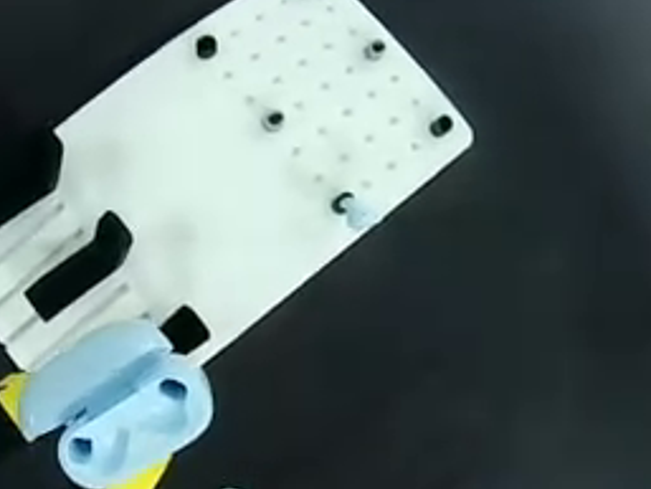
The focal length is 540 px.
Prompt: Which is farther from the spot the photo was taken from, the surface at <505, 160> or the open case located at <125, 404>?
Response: The surface at <505, 160>

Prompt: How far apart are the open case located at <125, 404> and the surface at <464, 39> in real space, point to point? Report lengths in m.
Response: 0.311 meters

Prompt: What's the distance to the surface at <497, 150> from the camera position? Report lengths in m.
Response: 0.331 meters

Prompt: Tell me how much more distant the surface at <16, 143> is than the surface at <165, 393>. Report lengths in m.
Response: 0.135 meters

